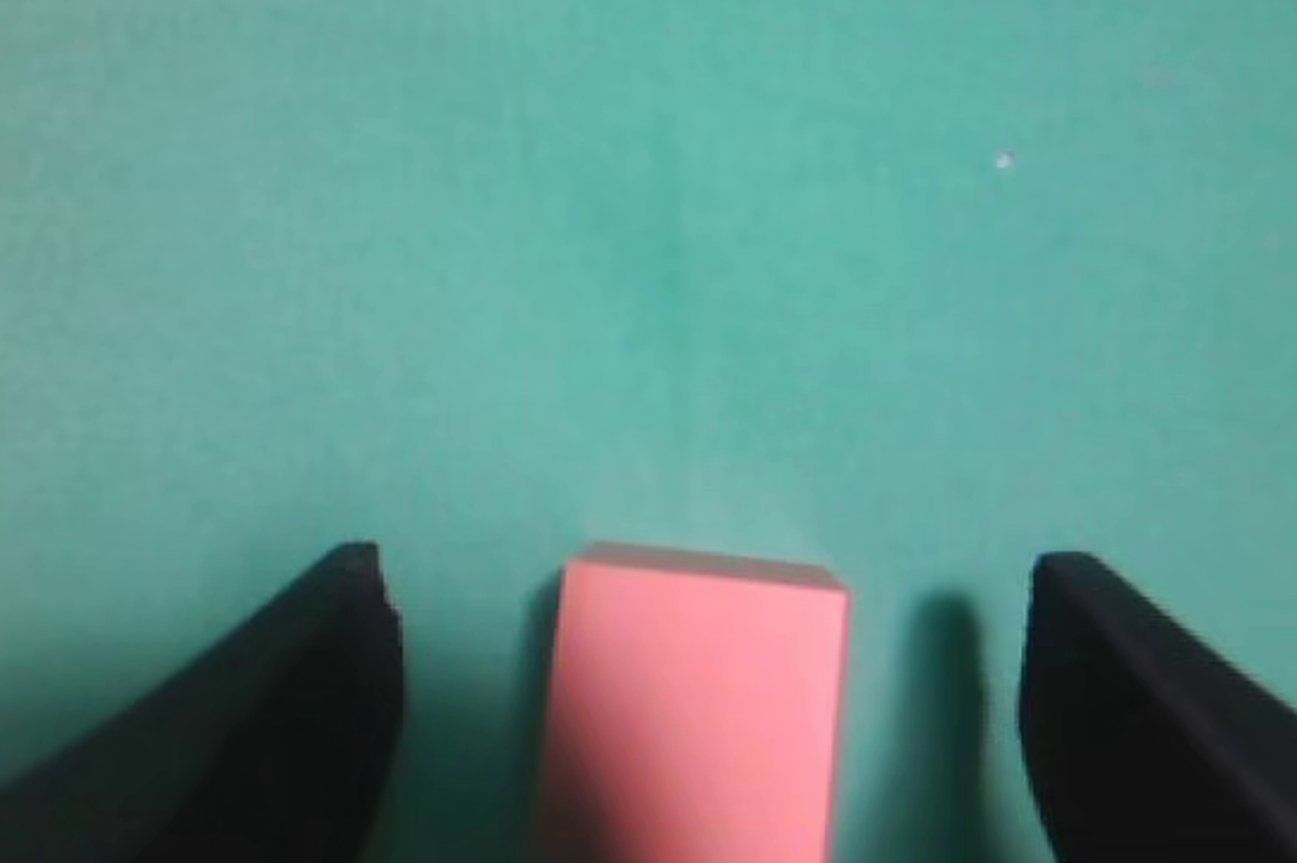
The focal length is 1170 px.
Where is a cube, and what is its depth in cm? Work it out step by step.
Pixel: (696, 670)
Edges: (547, 707), (840, 738)
Apparent span = sqrt((840 - 547)^2 + (738 - 707)^2) = 295 px
Real span ≈ 3.0 cm
Distance from the camera = focal length * real span / apparent span = 1170 * 3.0 / 295 = 11.9 cm
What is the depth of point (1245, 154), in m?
0.16
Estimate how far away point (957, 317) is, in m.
0.15
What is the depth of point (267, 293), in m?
0.16
